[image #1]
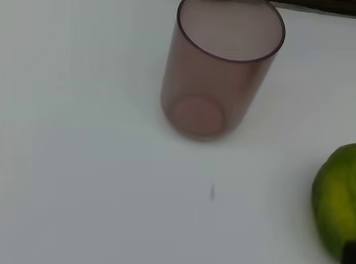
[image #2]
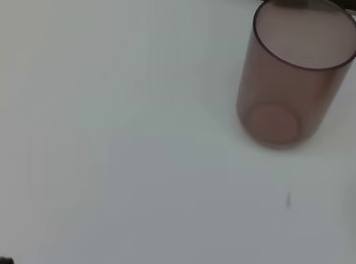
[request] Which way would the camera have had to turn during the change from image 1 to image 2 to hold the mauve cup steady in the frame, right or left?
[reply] right
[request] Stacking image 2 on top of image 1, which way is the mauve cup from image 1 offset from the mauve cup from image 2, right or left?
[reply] left
